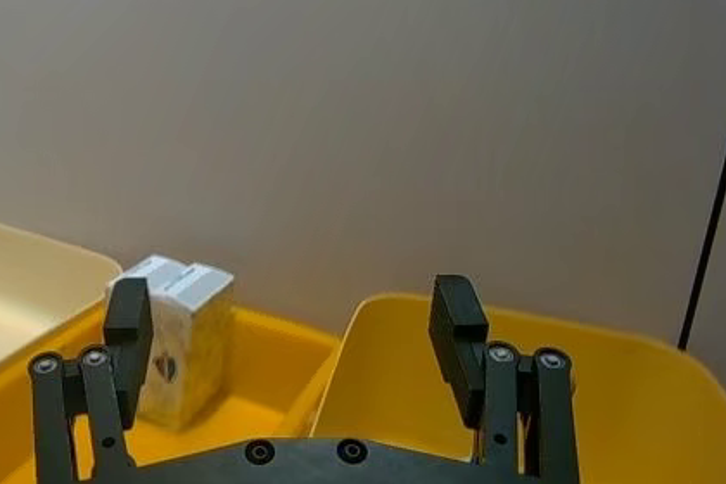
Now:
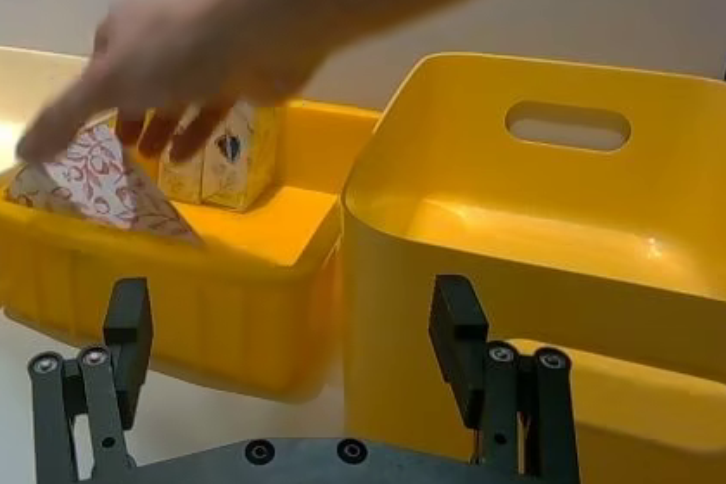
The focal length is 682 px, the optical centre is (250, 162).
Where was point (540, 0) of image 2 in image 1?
[487, 244]
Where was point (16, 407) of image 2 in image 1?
out of view
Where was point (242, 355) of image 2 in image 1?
out of view
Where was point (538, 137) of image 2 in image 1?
hidden
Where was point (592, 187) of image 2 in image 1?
hidden
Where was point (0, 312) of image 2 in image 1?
out of view
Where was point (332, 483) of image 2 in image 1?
on the gripper
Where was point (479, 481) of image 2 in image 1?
on the gripper
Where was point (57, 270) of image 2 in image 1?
out of view
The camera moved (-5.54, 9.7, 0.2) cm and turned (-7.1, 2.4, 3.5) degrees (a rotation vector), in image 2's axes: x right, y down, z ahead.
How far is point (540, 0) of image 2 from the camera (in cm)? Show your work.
Same point in image 1: (487, 244)
Lens distortion: small
Without the rotation = (487, 244) rotated by (7.1, -2.4, -3.5) degrees = (456, 145)
Parallax in y = 145 - 0 = 145 px
Pixels from centre = 145 - 162 = -17 px
Depth = (focal length * move down - pixels from centre * move ahead) / parallax = (682 * 9.7 - (-17) * 0.2) / 145 = (6615.4 - (-3.4)) / 145 = 6618.8 / 145 = 45.6 cm
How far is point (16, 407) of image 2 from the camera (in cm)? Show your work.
Same point in image 1: out of view, so can't triangulate
Estimated depth ≈ 31.7 cm
